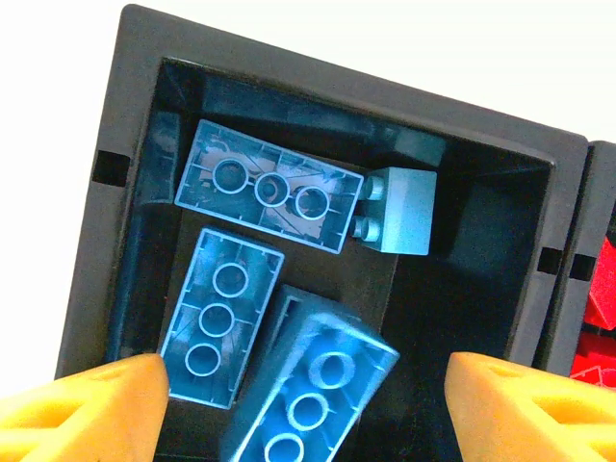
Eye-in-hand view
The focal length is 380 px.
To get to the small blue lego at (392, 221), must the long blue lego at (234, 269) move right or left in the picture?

right

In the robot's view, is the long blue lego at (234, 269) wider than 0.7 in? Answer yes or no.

Yes.

